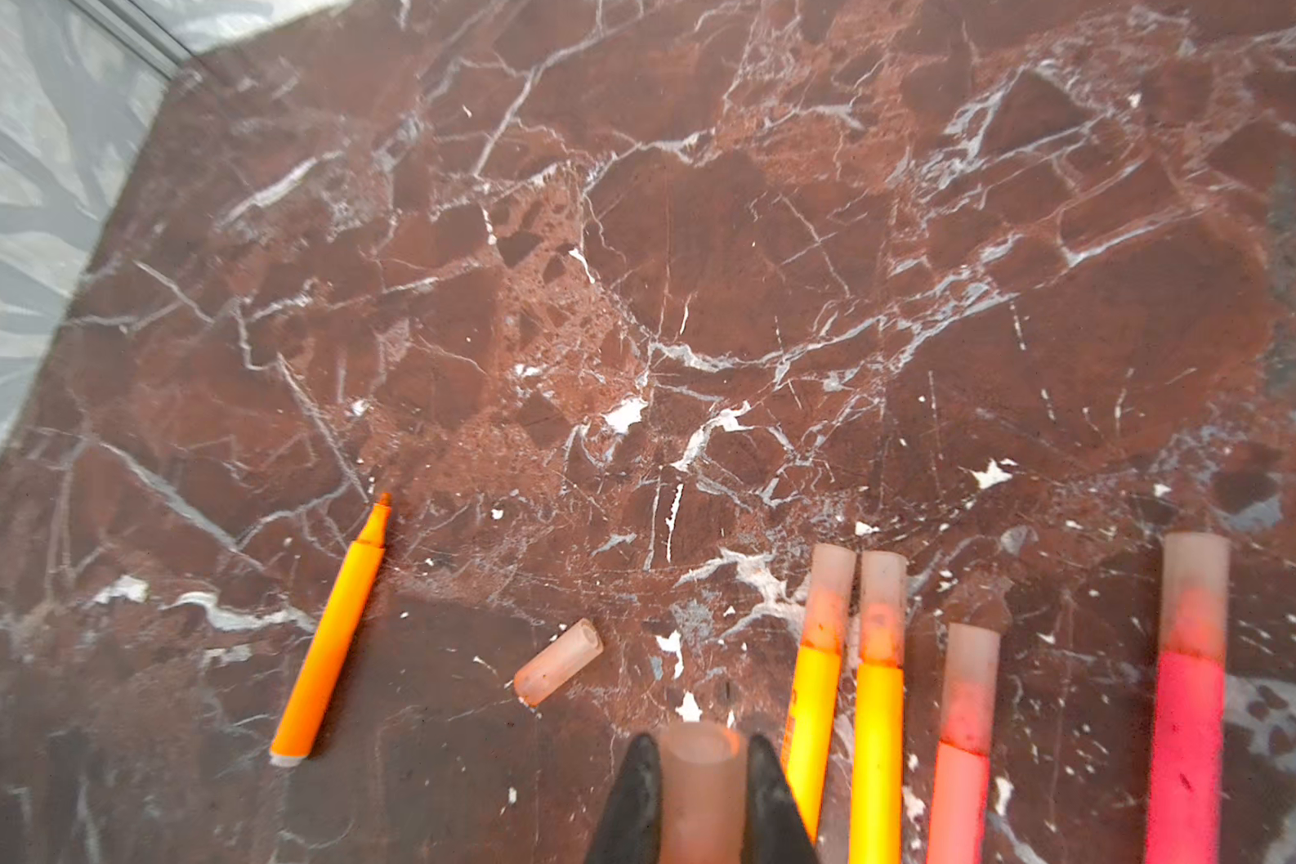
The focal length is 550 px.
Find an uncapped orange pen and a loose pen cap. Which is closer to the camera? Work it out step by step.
Uncapped orange pen: pixel (331, 630), depth ≈ 26.5 cm
Loose pen cap: pixel (560, 663), depth ≈ 22.6 cm
Depths: 22.6 < 26.5
Closer: loose pen cap
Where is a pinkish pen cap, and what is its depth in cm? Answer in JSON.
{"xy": [699, 806], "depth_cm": 8.2}
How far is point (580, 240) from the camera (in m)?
0.307
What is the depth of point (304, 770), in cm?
26.2
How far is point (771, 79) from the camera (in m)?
0.298
